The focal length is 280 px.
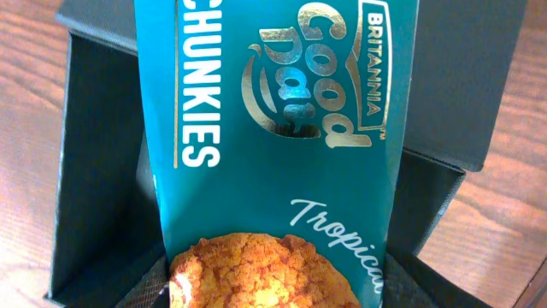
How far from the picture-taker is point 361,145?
7.4 cm

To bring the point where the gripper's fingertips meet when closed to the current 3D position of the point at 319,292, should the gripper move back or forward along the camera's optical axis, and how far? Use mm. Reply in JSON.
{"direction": "back", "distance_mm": 21}

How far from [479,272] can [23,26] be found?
408mm

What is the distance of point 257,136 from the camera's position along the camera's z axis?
0.074 metres

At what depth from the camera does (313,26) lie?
71 mm

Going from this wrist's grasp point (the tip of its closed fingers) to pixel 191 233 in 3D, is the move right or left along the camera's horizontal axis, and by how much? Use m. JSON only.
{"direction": "left", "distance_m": 0.022}

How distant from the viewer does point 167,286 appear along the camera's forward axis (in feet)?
0.258

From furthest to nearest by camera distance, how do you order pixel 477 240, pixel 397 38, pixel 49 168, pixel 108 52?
1. pixel 49 168
2. pixel 477 240
3. pixel 108 52
4. pixel 397 38

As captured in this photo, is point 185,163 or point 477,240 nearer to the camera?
point 185,163

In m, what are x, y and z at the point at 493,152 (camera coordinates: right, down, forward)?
(0.148, 0.000, 0.183)

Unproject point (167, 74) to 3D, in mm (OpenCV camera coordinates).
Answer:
(-27, -21, 73)

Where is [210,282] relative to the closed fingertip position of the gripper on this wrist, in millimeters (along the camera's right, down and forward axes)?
(-16, 0, -21)

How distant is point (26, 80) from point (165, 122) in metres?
0.253

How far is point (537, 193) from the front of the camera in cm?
18.4

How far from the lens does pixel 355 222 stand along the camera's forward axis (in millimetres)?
76

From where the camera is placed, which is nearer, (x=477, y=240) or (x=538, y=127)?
(x=538, y=127)

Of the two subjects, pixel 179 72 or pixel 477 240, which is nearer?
pixel 179 72

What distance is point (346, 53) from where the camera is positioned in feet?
0.234

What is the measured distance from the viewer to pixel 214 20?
71 millimetres

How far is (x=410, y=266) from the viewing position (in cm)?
7.3

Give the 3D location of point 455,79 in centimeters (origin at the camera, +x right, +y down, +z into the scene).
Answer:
(7.5, -2.9, 11.1)

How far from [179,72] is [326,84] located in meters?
0.039

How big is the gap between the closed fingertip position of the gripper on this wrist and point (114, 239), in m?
0.221

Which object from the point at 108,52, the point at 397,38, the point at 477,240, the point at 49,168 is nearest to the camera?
the point at 397,38

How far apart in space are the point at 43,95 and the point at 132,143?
10.1 centimetres

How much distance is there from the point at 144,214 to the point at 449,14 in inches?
10.19

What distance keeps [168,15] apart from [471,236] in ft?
0.778
